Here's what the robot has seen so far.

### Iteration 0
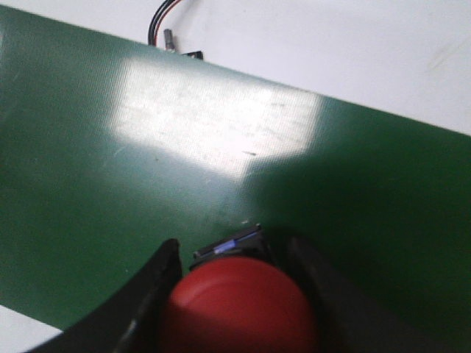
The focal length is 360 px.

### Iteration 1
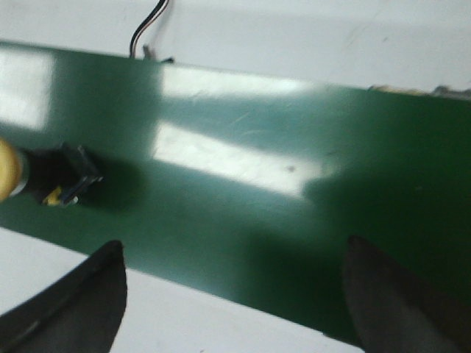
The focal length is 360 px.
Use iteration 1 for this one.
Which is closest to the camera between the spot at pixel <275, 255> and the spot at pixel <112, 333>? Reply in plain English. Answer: Of the spot at pixel <275, 255> and the spot at pixel <112, 333>, the one in front from the camera's view is the spot at pixel <112, 333>.
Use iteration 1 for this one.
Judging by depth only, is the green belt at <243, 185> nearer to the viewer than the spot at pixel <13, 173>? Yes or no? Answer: no
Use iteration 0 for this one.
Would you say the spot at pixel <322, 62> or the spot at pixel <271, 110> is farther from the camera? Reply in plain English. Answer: Checking the spot at pixel <322, 62> against the spot at pixel <271, 110>, the farther from the camera turns out to be the spot at pixel <322, 62>.
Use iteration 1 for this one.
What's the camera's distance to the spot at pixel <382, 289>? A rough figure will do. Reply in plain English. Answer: The depth of the spot at pixel <382, 289> is 9 centimetres.
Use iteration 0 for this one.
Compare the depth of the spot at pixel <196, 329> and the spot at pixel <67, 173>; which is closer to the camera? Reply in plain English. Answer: Of the spot at pixel <196, 329> and the spot at pixel <67, 173>, the shallower in depth is the spot at pixel <196, 329>.
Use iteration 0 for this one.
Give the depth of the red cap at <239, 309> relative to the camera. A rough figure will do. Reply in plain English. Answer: Relative to the camera, the red cap at <239, 309> sits at a depth of 8 centimetres.
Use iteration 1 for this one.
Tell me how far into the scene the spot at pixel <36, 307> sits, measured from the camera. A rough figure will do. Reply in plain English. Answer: From where the picture was taken, the spot at pixel <36, 307> is about 8 centimetres away.
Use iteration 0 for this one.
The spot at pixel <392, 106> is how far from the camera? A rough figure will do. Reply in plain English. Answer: The depth of the spot at pixel <392, 106> is 23 centimetres.
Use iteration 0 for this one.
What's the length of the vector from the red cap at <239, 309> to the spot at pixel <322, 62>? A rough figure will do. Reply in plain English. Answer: The segment joining the red cap at <239, 309> and the spot at pixel <322, 62> has a length of 20 centimetres.
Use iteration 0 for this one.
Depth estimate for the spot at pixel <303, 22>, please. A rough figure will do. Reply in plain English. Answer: The scene depth at the spot at pixel <303, 22> is 24 centimetres.
